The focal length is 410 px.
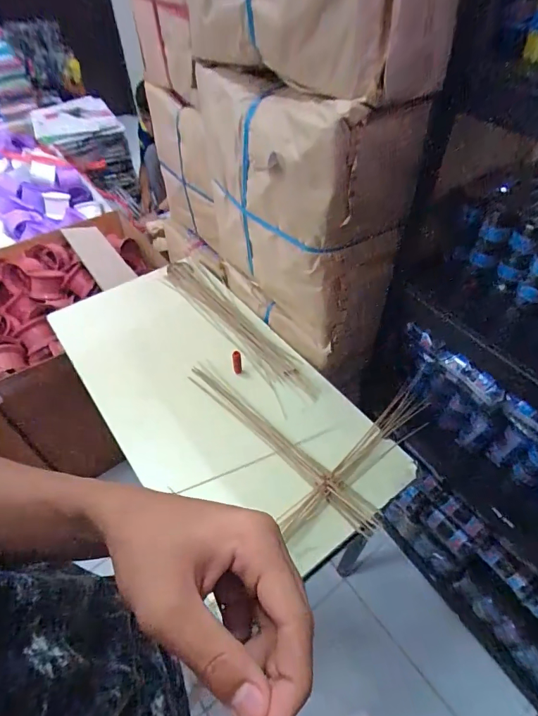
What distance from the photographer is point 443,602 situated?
3.912 ft

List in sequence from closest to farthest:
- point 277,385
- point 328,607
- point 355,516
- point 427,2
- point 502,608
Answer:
point 427,2, point 355,516, point 277,385, point 502,608, point 328,607

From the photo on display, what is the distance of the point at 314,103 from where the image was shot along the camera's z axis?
0.545m

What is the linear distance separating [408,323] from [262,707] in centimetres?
75.4

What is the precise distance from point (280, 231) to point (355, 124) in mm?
229

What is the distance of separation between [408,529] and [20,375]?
3.861ft

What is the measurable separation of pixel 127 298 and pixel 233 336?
31.8 cm

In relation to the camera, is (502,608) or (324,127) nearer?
(324,127)

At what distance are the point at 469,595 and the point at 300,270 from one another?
1.030 meters

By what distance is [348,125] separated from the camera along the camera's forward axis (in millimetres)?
504

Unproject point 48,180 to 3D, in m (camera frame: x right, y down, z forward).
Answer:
(-0.997, -0.805, 1.843)

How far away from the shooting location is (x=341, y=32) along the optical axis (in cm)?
46.0

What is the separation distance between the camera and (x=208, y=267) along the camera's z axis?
111.4 centimetres

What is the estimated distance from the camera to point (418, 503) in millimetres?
1042

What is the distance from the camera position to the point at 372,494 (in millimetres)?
678

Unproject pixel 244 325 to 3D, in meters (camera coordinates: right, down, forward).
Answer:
(-0.056, -0.076, 0.939)

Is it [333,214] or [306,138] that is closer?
[306,138]

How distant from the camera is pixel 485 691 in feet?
3.507

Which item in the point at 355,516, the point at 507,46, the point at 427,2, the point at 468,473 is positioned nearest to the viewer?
the point at 427,2

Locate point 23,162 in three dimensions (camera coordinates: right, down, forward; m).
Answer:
(-1.150, -0.916, 1.906)

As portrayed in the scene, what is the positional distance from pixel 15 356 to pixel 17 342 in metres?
0.054

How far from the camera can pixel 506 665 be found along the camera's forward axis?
1.061 meters
